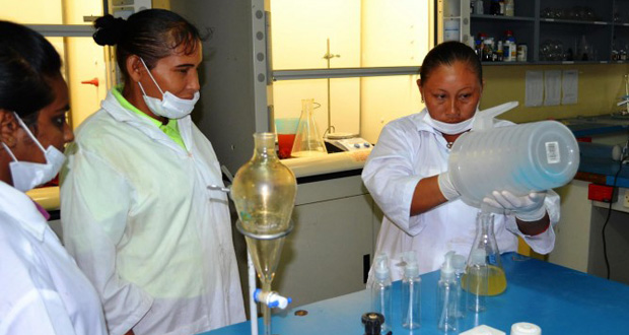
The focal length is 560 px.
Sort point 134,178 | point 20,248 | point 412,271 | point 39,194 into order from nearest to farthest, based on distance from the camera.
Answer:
point 20,248 < point 412,271 < point 134,178 < point 39,194

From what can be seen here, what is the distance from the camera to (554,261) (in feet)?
9.25

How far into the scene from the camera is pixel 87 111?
111 inches

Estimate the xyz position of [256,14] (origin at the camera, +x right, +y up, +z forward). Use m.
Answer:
(-0.22, 0.58, 2.11)

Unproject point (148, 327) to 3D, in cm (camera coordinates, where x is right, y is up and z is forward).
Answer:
(-44, -43, 149)

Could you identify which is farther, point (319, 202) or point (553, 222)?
point (319, 202)

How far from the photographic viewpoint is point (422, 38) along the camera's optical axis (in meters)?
2.90

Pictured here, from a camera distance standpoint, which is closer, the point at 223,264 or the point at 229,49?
the point at 223,264

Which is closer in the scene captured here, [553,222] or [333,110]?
[553,222]

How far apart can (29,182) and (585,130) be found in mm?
3896

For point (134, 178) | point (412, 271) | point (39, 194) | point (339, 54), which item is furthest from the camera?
point (339, 54)

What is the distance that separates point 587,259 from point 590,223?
0.17m

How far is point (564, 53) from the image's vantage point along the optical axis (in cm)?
452

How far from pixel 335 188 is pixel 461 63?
1065 mm

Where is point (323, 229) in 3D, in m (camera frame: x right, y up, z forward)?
(0.04, -0.28, 2.52)

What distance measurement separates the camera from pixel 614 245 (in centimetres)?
279

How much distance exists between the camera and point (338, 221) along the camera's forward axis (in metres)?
2.56

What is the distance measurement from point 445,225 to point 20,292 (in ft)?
3.77

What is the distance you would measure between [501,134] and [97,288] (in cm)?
105

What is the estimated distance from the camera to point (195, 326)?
1.54 metres

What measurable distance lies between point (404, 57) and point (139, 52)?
1.88 m

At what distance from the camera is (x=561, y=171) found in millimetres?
1227

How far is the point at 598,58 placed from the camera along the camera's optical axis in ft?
15.0
